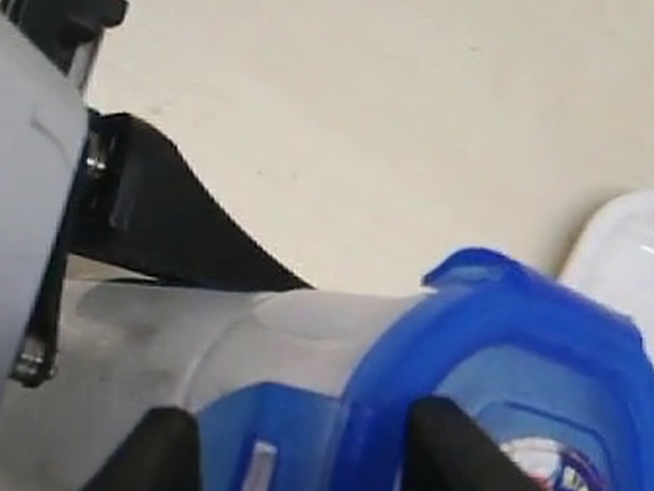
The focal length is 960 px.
Say how much deeper the spot at (x=547, y=351) sits than the spot at (x=436, y=419).
Looks like 2.6cm.
Say how much deeper the spot at (x=520, y=26) sits than the spot at (x=409, y=447).
Looks like 20.6cm.
Say how much deeper the spot at (x=462, y=16) sits than the spot at (x=289, y=380).
Looks like 17.6cm.
How far off is the spot at (x=608, y=149) from whoever took this picture?
32.7cm from the camera.
Please compute the straight-line distance between the spot at (x=608, y=149) and the spot at (x=409, y=447).
The distance is about 24.1cm.
